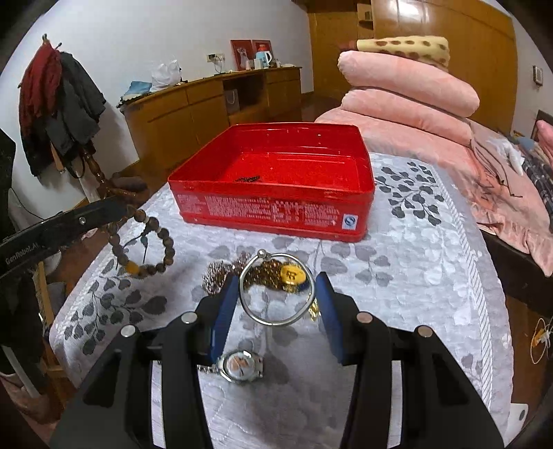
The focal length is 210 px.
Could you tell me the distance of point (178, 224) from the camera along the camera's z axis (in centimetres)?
27.8

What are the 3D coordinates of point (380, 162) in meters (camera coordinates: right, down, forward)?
(0.199, -0.123, 0.363)

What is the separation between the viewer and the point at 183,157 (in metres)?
1.537

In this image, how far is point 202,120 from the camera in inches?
59.70

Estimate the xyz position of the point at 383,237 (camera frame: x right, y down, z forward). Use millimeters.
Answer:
(127, 13, 230)

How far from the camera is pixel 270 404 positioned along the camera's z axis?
0.386ft

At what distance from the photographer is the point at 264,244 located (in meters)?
0.240

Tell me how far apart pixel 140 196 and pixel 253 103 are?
157.1 centimetres

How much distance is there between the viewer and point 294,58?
264.8 cm

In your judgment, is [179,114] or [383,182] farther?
[179,114]

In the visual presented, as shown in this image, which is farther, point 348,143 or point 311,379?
point 348,143

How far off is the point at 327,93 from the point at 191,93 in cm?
287.0

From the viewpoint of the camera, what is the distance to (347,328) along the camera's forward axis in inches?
2.84

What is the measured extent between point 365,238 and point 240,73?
6.584 feet

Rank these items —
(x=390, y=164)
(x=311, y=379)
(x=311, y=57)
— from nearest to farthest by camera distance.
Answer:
(x=311, y=379) < (x=390, y=164) < (x=311, y=57)

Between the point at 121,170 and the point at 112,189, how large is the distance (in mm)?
426

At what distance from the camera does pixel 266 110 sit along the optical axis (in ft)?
6.773

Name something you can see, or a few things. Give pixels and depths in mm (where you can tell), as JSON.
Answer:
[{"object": "glossy red tin", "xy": [277, 207], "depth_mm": 222}, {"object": "gold charm", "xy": [292, 275], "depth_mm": 199}, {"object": "thin silver bangle", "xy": [277, 288]}, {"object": "dark chain", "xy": [247, 179]}, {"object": "steel wristwatch", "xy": [240, 366], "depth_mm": 136}, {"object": "wooden bead bracelet", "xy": [142, 242]}]
